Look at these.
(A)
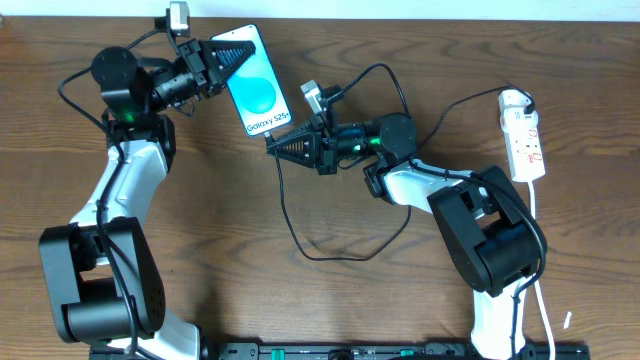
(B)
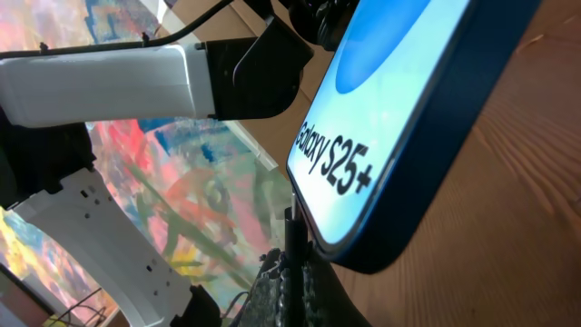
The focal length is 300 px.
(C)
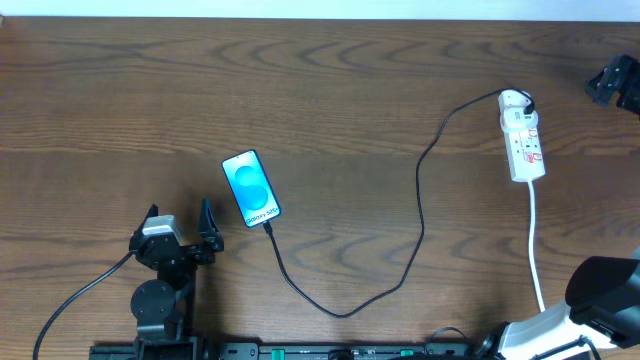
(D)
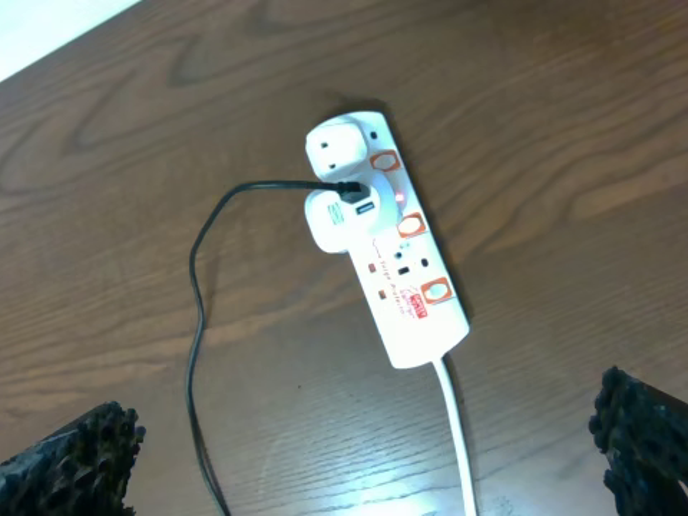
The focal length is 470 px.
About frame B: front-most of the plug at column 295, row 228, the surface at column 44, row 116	The plug at column 295, row 228
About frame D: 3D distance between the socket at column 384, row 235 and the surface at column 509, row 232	10.0 cm
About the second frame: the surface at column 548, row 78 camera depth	47.7 cm
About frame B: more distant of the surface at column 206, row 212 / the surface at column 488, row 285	The surface at column 206, row 212
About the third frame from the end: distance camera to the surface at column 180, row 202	106.2 cm
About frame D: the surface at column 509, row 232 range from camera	36.9 cm
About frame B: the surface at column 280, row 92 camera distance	20.4 cm
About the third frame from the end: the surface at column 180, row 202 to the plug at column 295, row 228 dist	105.6 cm
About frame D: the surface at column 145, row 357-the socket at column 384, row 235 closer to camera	The socket at column 384, row 235
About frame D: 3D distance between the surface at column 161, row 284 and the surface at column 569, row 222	36.2 cm
